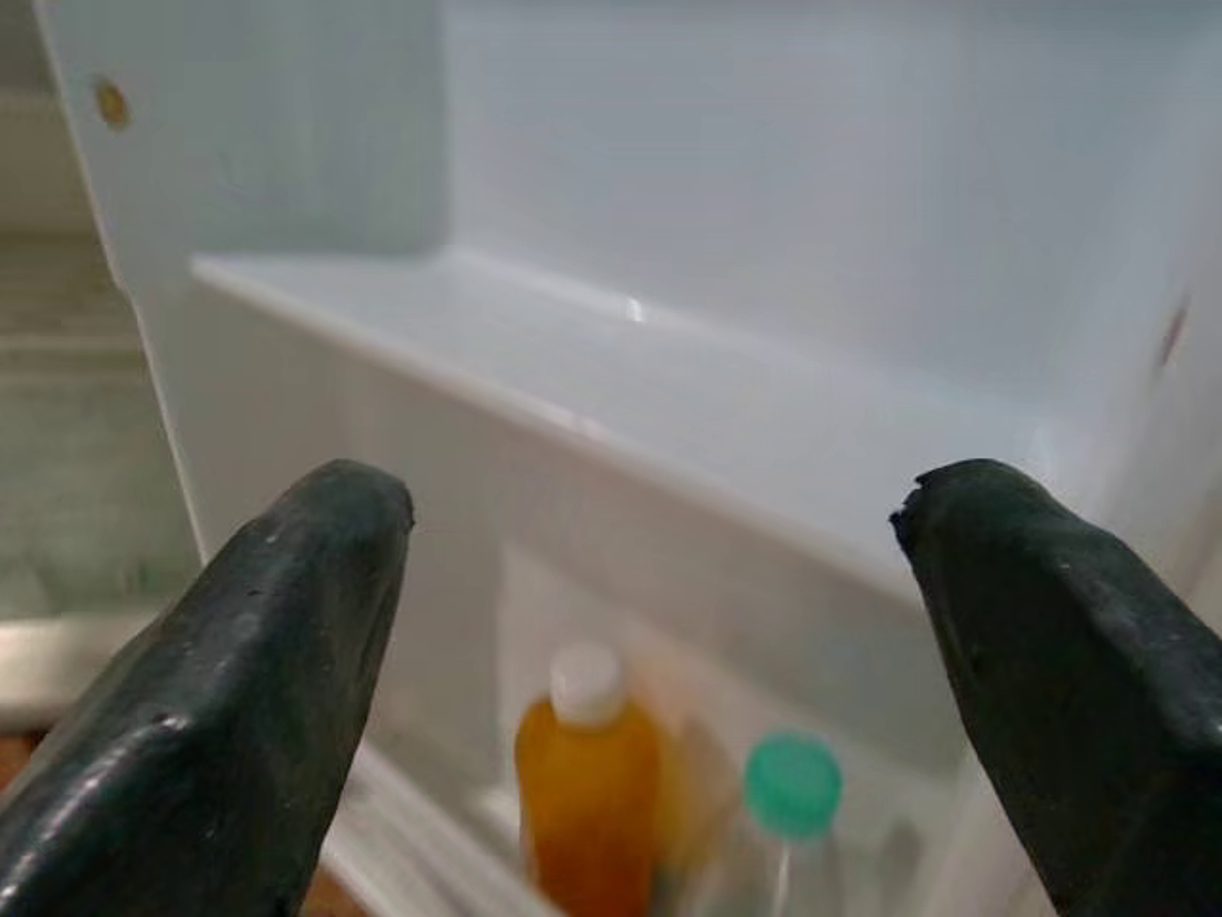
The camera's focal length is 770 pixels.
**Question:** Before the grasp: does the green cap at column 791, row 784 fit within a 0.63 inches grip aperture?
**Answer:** No

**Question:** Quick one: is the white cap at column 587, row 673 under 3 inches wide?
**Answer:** Yes

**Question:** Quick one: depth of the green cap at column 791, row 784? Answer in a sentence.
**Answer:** The estimated depth of the green cap at column 791, row 784 from the camera is 9.1 inches.

